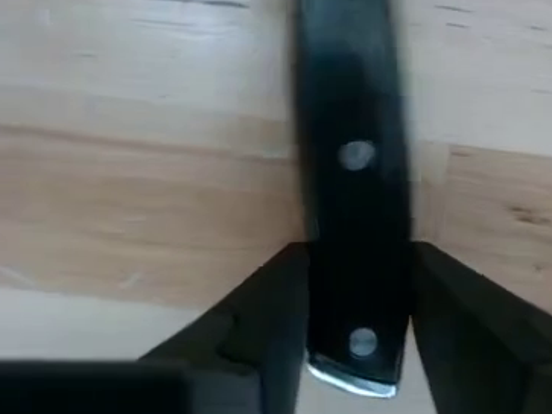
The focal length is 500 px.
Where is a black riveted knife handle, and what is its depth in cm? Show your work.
Pixel: (347, 85)
Opposite edges: (300, 152), (405, 146)
Apparent size = sqrt((405 - 300)^2 + (152 - 146)^2) = 105 px
Actual size ≈ 2.0 cm
Depth = focal length * actual size / apparent size = 500 * 2.0 / 105 = 9.5 cm
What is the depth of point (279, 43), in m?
0.10
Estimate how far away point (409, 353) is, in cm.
11.0
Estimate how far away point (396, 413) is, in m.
0.11
